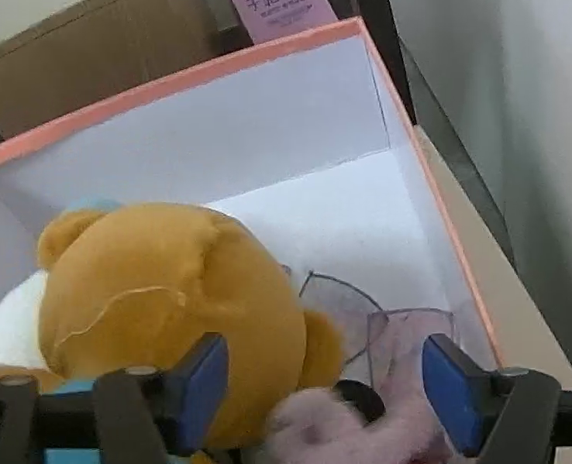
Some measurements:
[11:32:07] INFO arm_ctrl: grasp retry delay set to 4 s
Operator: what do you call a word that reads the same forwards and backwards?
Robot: it's called a palindrome.
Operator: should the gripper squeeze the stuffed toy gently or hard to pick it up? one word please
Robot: gently
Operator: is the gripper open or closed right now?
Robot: it's open
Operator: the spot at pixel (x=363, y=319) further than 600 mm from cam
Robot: no
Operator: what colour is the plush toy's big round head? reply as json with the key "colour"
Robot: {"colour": "golden brown"}
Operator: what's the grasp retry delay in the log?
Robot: 4 s
